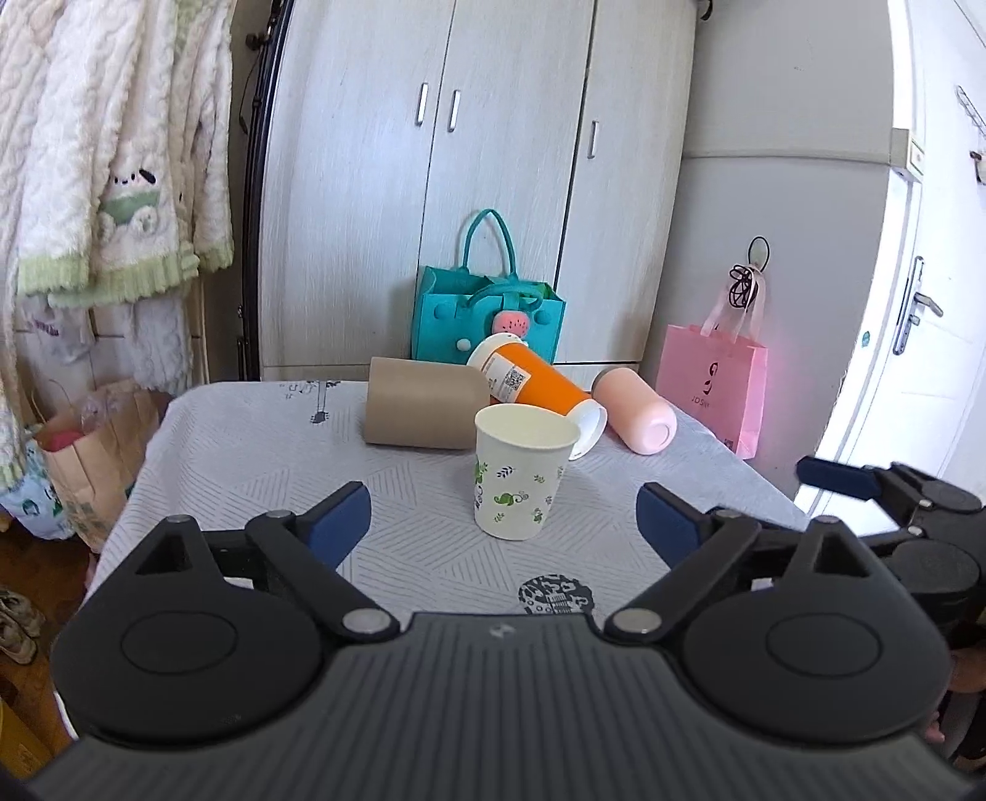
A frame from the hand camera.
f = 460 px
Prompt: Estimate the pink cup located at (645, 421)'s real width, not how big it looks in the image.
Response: 0.058 metres.

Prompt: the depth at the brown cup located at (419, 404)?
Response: 0.371 metres.

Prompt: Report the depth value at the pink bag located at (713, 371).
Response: 0.983 metres.

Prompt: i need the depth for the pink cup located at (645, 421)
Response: 0.435 metres.

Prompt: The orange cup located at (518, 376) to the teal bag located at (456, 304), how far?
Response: 0.436 metres.

